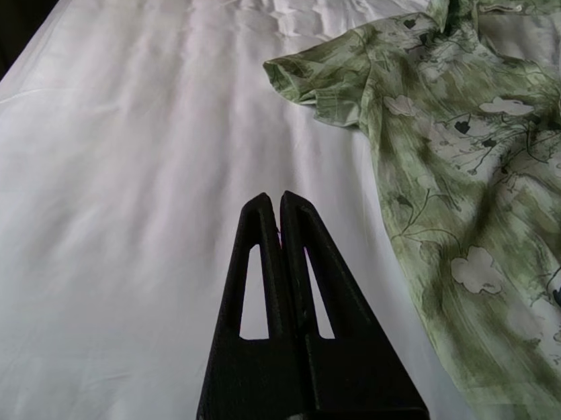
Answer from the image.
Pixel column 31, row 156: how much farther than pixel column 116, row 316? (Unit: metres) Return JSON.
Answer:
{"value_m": 0.06}
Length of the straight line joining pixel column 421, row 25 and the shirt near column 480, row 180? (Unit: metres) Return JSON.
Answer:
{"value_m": 0.33}
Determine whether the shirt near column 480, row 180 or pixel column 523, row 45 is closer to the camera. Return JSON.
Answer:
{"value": "shirt near column 480, row 180"}
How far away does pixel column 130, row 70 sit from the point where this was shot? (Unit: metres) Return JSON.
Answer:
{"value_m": 0.49}
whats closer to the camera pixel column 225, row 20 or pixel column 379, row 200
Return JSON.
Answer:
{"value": "pixel column 379, row 200"}
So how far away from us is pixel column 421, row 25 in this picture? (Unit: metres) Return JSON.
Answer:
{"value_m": 0.63}
